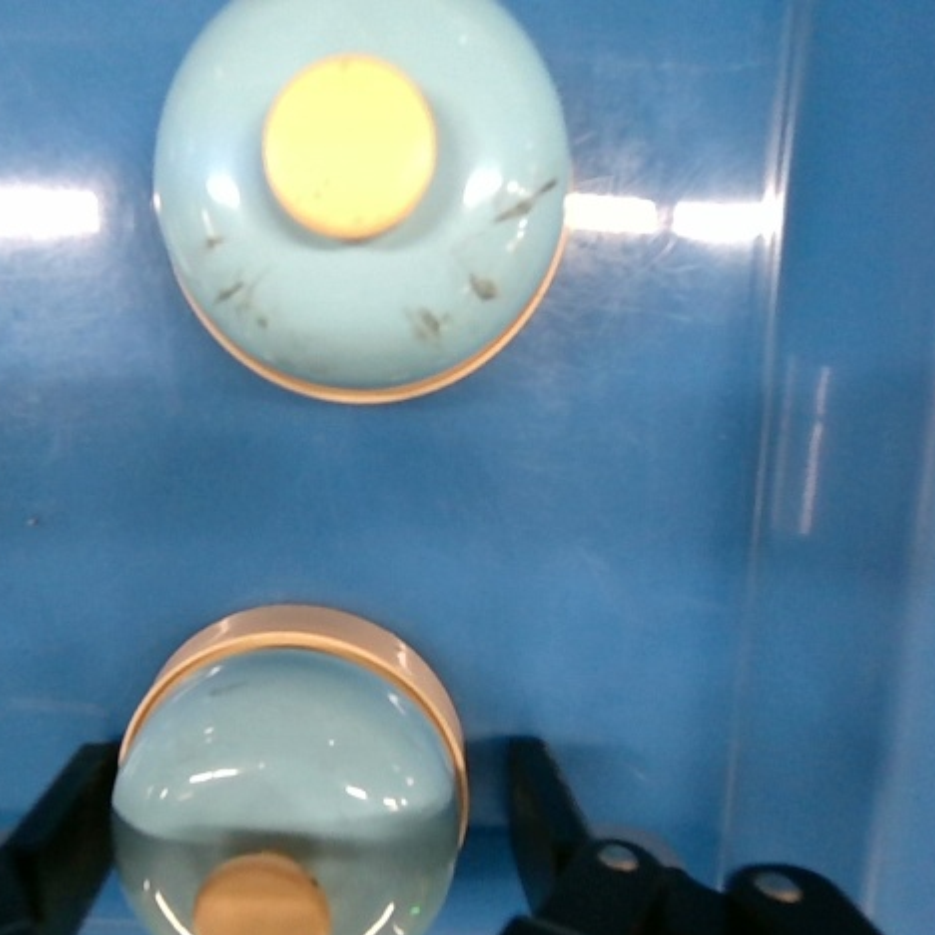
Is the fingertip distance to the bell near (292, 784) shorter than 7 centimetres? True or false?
True.
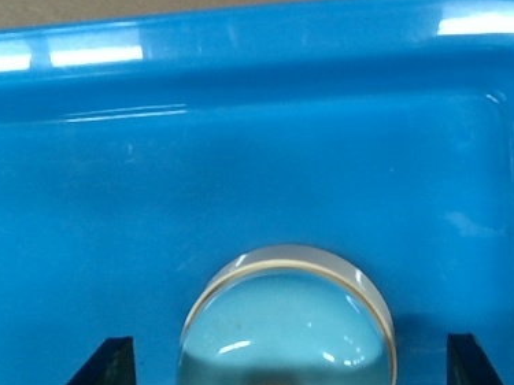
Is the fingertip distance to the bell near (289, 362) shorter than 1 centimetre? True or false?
False.
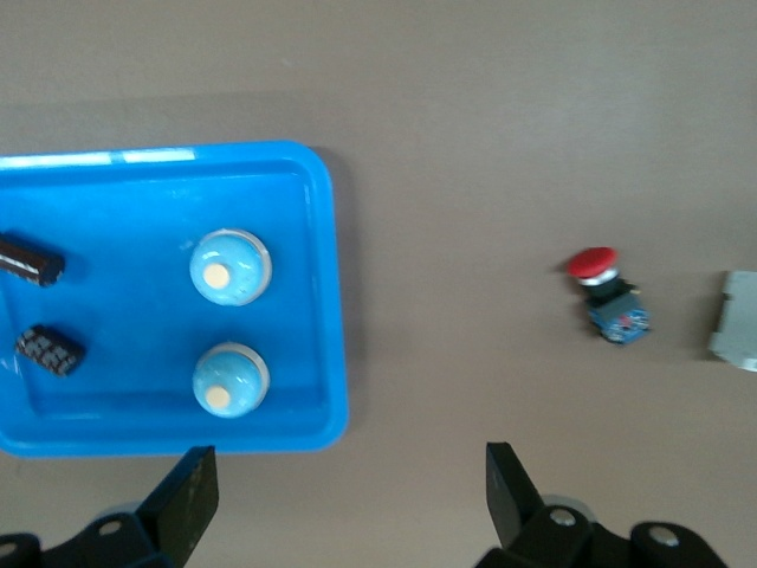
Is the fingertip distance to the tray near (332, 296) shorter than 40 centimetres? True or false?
True.
